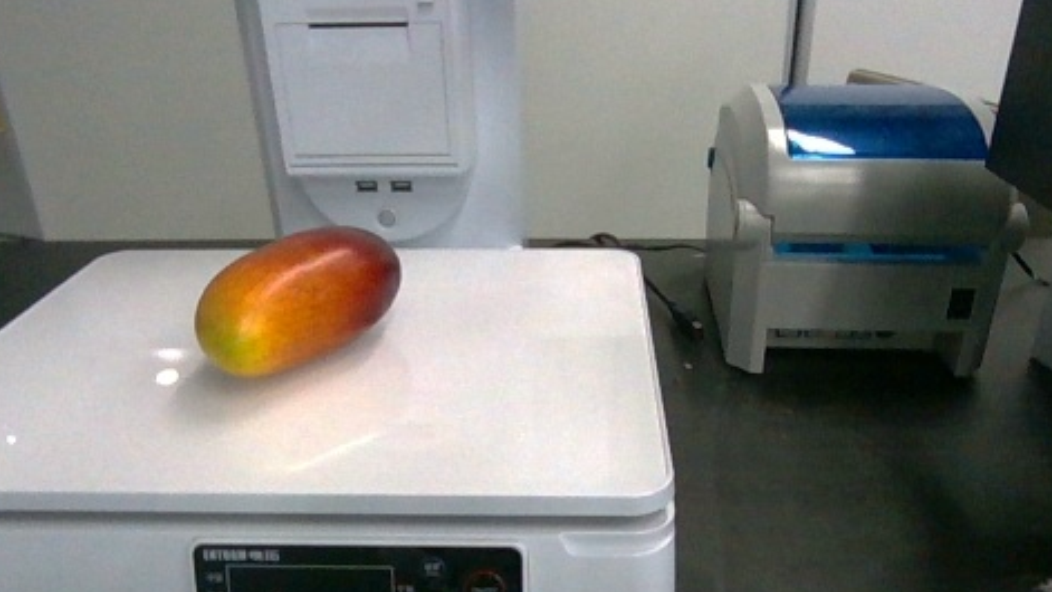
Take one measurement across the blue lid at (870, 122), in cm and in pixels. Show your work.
True size ≈ 12.0 cm
Edge pixels: (785, 122), (977, 122)
Size in the image = 977 − 785 = 192 px
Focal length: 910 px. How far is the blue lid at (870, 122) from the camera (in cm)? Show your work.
Depth = focal length × true size ÷ size in the image = 910 × 12.0 ÷ 192 = 56.9 cm
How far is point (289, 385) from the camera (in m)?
0.43
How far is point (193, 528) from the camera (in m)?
0.36
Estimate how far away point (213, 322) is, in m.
0.40
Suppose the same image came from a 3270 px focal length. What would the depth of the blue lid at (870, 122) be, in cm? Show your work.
Depth = focal length × true size ÷ size in the image = 3270 × 12.0 ÷ 192 = 204.4 cm
